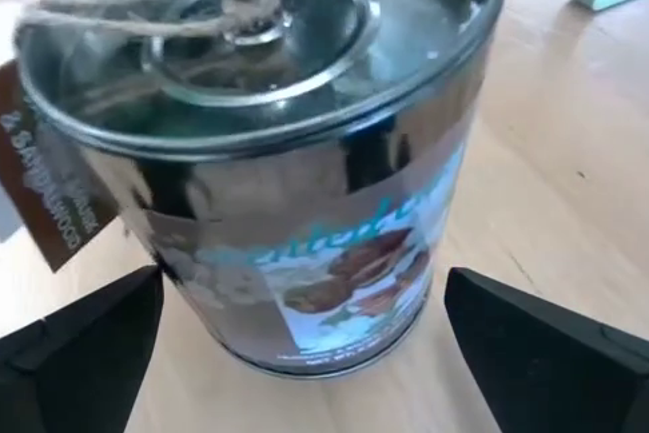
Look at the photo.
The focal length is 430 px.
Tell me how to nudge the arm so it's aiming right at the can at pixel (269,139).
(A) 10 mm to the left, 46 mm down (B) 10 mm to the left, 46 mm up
B
